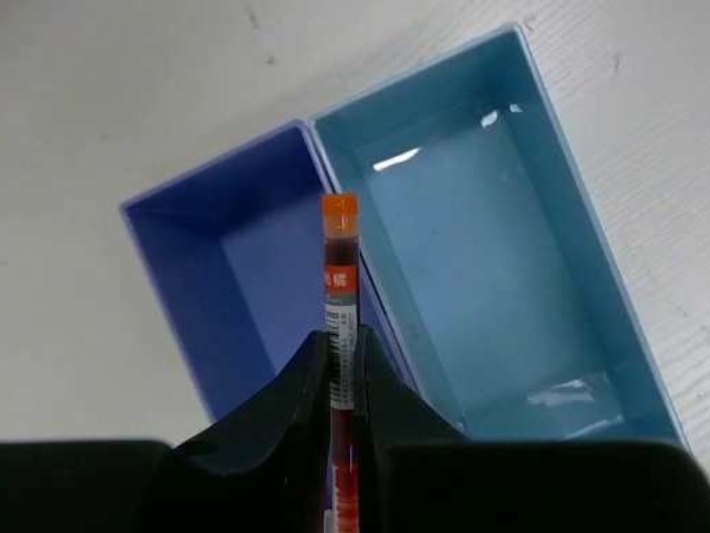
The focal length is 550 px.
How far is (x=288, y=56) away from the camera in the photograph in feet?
0.830

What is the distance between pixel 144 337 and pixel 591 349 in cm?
21.1

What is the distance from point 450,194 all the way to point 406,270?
0.128 feet

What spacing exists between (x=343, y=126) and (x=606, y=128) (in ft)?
0.377

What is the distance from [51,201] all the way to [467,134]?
0.208 metres

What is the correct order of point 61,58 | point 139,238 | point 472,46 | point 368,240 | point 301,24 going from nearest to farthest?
point 472,46, point 139,238, point 368,240, point 301,24, point 61,58

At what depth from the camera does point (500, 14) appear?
0.237 metres

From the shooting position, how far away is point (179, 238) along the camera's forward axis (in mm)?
226

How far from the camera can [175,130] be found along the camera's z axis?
265mm

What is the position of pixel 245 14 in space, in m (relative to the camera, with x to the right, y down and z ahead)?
(-0.051, -0.117, 0.255)

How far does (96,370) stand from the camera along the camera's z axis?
27.9 cm

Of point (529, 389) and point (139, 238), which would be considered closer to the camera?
point (139, 238)

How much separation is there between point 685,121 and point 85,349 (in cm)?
30.0

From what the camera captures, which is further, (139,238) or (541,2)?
(541,2)

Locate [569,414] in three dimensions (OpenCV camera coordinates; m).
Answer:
(0.095, 0.065, 0.238)

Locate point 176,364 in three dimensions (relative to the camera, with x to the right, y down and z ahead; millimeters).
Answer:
(-88, 49, 272)

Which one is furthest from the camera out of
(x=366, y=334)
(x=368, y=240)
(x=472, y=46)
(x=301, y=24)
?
(x=301, y=24)

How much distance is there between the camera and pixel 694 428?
234 mm

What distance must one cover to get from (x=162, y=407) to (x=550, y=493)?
272mm

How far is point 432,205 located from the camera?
0.242m

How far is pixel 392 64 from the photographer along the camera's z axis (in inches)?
9.65

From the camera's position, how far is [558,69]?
23.3 centimetres

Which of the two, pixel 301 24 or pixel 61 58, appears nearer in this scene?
pixel 301 24
